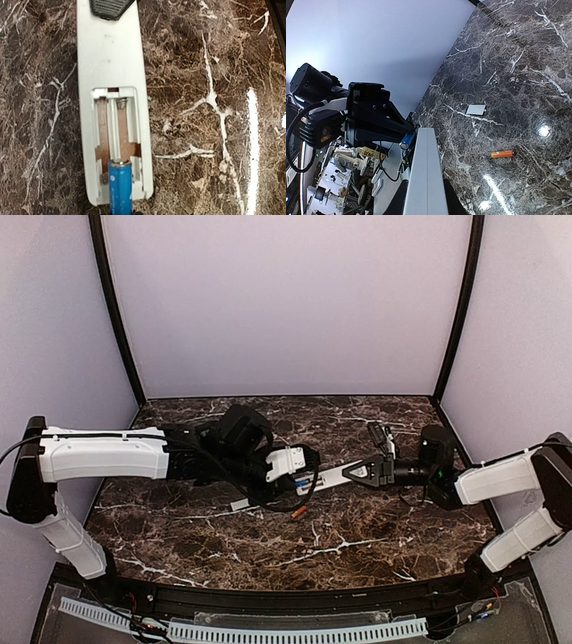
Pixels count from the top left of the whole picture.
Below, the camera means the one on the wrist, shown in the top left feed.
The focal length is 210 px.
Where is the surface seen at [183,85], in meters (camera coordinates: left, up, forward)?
(-0.052, 0.029, 0.274)

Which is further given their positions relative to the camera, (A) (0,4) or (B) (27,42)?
(A) (0,4)

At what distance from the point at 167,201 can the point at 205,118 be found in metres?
0.109

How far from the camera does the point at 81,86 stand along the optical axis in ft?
0.340

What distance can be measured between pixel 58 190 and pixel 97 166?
0.201 metres

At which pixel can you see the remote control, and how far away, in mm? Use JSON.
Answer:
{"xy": [109, 50], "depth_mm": 108}

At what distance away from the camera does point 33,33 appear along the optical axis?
0.367 m

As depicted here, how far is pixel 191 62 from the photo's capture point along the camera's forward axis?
0.281 metres

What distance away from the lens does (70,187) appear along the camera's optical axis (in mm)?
258

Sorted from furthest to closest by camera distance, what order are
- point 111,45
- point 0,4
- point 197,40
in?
point 0,4 > point 197,40 > point 111,45

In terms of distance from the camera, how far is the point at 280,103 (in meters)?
0.240

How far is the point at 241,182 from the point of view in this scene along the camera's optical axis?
22.3 cm

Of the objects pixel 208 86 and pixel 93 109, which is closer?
pixel 93 109

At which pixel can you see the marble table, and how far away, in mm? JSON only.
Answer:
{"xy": [16, 144], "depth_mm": 295}

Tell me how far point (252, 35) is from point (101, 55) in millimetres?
262

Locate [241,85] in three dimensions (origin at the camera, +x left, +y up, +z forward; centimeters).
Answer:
(-12.9, 2.9, 25.8)

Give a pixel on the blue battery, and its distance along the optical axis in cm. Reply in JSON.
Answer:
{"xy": [121, 197], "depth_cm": 8.4}

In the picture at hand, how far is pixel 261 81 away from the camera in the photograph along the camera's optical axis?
25.4 centimetres

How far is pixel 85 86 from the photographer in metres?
0.104

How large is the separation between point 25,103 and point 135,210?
24.0cm
